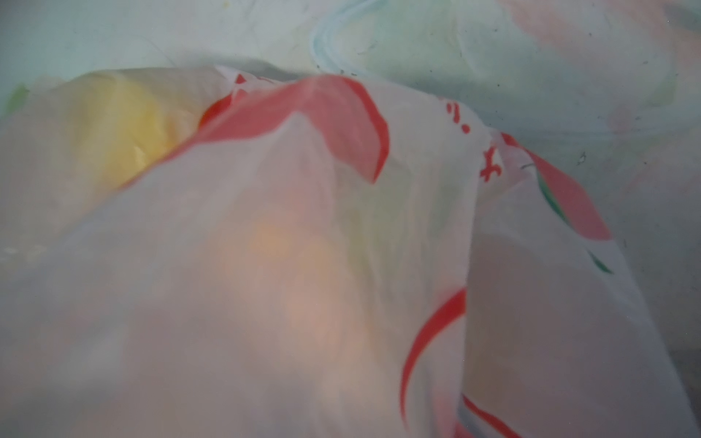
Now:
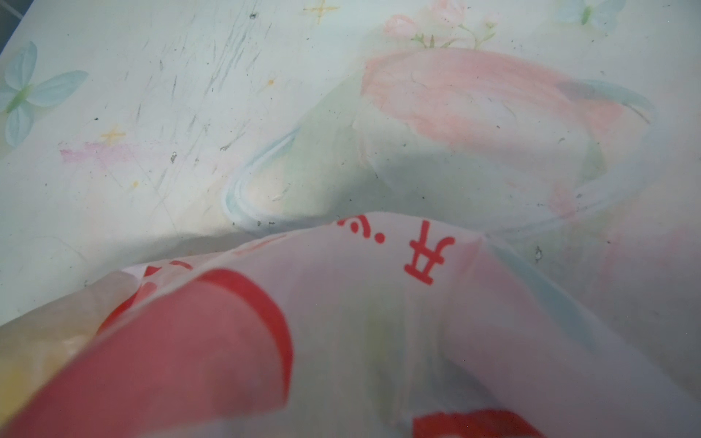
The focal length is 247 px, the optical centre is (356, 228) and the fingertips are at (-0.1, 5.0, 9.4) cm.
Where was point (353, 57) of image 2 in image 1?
out of view
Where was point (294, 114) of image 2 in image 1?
out of view
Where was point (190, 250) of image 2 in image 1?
[274, 76]
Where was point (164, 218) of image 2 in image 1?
[253, 45]
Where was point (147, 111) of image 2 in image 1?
out of view
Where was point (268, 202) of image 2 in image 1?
[353, 54]
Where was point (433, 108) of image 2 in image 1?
[535, 1]
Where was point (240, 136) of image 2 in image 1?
out of view
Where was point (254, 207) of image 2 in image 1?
[339, 55]
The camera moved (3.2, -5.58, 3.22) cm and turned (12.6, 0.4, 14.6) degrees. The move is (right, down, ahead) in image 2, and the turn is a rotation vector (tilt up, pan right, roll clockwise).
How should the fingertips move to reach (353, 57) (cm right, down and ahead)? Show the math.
Match in image 1: out of view, so can't triangulate
Depth by eye: about 18.9 cm
Right of the camera: about -0.2 cm
Down from the camera: about -12.3 cm
Offset = (right, down, depth) - fingertips = (-0.2, -12.3, 18.9) - (-0.1, 5.0, 9.4) = (-0.1, -17.3, 9.5) cm
Between the fingers? no
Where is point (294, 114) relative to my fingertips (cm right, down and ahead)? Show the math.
Match in image 1: out of view, so can't triangulate
Depth by eye: about 18.3 cm
Right of the camera: about -4.6 cm
Down from the camera: about -8.0 cm
Offset = (right, down, depth) - fingertips = (-4.6, -8.0, 18.3) - (-0.1, 5.0, 9.4) = (-4.5, -13.0, 8.9) cm
Between the fingers? no
